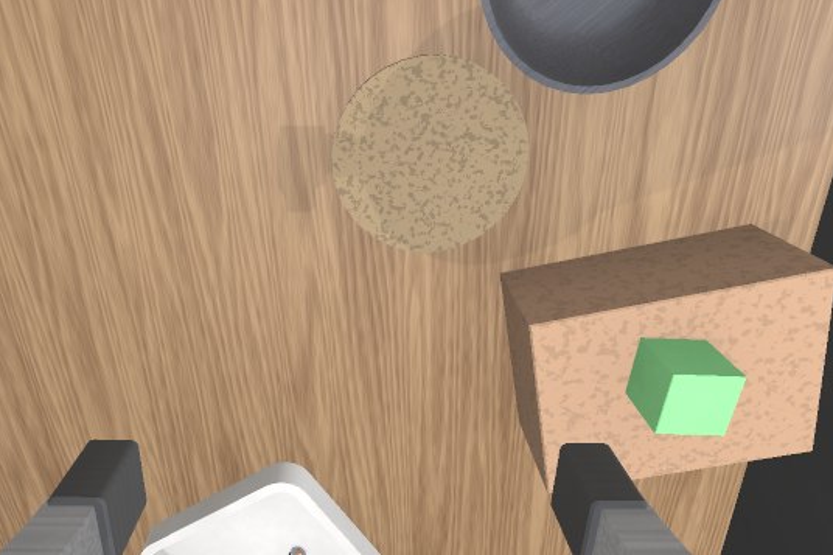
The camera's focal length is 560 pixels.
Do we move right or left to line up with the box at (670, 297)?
right
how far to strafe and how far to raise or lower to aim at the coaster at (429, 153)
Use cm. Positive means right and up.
[3.5, 3.8]
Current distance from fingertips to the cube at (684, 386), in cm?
15.8
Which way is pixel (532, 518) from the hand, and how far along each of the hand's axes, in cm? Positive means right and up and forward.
[11.1, -19.0, 18.1]
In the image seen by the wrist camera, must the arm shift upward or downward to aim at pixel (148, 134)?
up
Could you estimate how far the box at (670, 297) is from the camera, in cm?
22.9
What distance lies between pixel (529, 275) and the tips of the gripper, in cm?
18.5
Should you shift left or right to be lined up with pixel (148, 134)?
left
